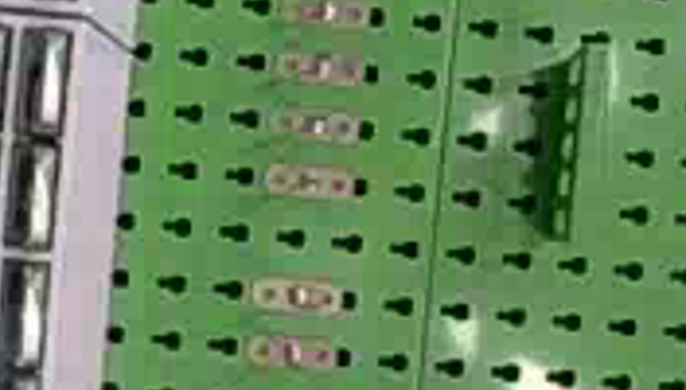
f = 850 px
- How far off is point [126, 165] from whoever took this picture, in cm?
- Close to 73.5 cm.
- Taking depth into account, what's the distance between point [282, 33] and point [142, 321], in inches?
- Looks like 11.1 in.
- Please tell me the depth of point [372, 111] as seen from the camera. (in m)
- Close to 0.742 m.
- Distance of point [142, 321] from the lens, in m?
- It's roughly 0.733 m from the lens.
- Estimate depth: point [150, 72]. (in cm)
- It's roughly 73.5 cm from the lens.
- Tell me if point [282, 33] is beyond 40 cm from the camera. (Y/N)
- Y
